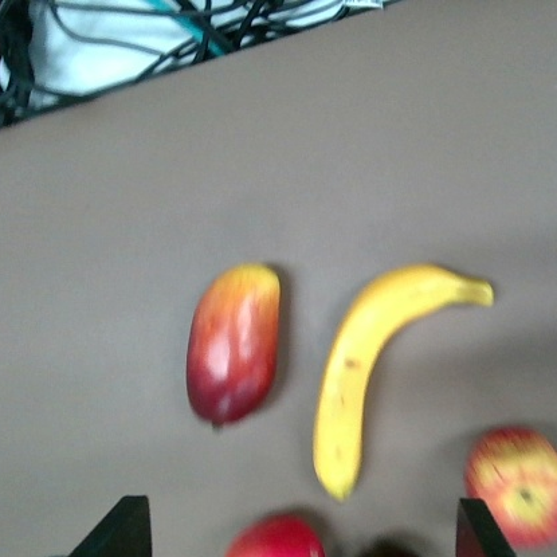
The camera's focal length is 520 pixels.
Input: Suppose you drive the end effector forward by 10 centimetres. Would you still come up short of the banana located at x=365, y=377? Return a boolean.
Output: true
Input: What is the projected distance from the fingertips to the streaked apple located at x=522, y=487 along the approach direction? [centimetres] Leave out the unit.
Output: 15.7
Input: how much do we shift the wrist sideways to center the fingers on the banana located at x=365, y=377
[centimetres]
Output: right: 3.1
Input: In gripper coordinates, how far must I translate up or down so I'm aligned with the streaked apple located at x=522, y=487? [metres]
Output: down: 0.052
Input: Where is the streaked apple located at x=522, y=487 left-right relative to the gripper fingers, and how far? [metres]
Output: right: 0.127
